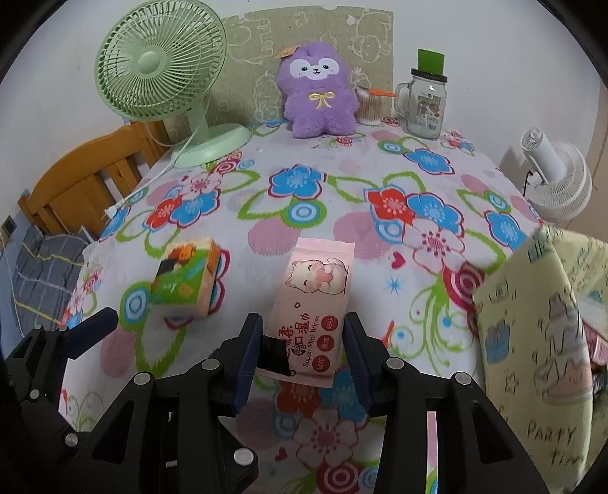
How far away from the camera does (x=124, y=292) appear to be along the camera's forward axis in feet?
0.655

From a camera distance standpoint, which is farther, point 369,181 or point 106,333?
point 369,181

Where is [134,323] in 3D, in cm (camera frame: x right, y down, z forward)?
(-16.1, 6.1, 17.7)

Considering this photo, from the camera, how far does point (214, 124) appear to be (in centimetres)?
46.7

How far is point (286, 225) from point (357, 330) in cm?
15.7

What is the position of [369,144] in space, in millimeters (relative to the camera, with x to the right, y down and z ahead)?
(113, -195, 348)

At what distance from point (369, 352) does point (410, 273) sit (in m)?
0.126

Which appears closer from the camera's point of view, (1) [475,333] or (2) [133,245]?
(1) [475,333]

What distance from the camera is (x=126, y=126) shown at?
38.8cm

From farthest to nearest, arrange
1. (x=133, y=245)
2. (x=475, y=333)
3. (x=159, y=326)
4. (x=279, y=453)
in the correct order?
(x=133, y=245) → (x=159, y=326) → (x=475, y=333) → (x=279, y=453)

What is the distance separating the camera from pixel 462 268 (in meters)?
0.183

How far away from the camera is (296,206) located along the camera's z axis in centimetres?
25.4

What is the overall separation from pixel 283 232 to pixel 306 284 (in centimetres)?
10.8

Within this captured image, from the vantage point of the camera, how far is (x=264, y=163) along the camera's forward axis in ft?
1.082

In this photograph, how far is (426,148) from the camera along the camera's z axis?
1.110 feet

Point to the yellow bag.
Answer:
(539, 323)

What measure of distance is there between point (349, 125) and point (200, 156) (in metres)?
0.268

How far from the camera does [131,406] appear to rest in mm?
50
